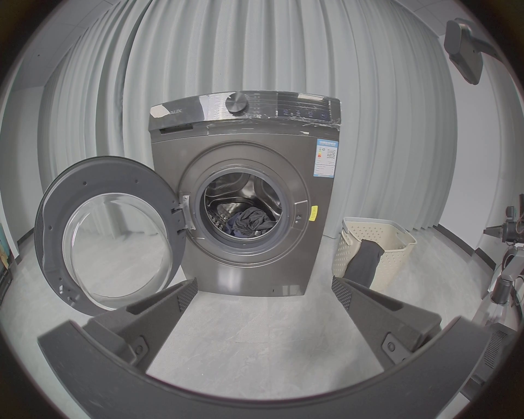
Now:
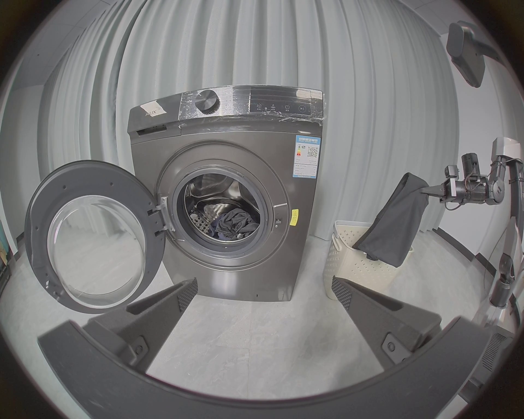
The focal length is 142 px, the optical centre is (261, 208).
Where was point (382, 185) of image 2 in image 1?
[385, 184]
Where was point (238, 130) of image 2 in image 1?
[265, 132]
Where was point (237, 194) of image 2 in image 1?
[251, 193]
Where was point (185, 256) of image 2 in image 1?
[204, 254]
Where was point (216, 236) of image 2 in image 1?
[233, 234]
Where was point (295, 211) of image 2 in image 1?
[315, 207]
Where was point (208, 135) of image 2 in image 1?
[236, 136]
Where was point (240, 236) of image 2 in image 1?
[257, 233]
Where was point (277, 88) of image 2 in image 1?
[301, 95]
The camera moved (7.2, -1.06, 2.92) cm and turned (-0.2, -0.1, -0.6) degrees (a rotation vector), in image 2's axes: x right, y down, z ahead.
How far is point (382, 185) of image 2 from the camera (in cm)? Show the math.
Same point in image 1: (385, 184)
Lens distortion: too large to triangulate
Depth ≈ 90.2 cm
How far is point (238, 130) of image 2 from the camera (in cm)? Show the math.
Same point in image 1: (265, 132)
Lens distortion: too large to triangulate
Depth ≈ 32.7 cm
